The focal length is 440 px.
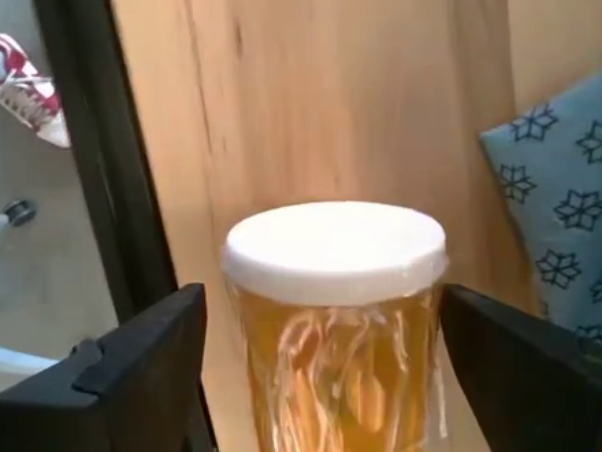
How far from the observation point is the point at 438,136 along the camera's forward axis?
0.11m

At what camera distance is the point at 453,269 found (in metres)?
0.12

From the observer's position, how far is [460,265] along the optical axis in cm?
11.6

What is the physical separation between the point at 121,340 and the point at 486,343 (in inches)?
2.66

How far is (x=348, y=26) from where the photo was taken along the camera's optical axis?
0.11 meters

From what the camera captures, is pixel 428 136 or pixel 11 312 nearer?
pixel 428 136

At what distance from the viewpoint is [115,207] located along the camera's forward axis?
0.13m

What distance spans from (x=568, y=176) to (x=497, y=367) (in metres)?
0.04

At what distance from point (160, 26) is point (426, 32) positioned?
6.6 cm

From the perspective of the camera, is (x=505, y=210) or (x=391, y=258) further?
(x=505, y=210)

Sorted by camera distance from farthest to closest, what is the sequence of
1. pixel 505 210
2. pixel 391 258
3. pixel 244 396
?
pixel 244 396
pixel 505 210
pixel 391 258

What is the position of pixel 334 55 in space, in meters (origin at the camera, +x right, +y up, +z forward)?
(0.008, 0.042, 0.109)

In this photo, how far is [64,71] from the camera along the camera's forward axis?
0.12 meters

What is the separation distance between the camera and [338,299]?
0.290 ft

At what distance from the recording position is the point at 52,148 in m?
0.97

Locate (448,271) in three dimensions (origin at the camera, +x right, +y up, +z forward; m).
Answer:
(0.038, -0.012, 0.117)

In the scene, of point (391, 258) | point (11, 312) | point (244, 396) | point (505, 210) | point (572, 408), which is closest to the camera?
point (572, 408)

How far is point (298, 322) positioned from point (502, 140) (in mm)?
63

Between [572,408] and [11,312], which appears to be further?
[11,312]

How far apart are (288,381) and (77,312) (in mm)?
1114

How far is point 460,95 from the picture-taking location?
107 mm

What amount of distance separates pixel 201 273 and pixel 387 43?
78mm

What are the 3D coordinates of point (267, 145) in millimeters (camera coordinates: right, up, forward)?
(-9, 21, 116)
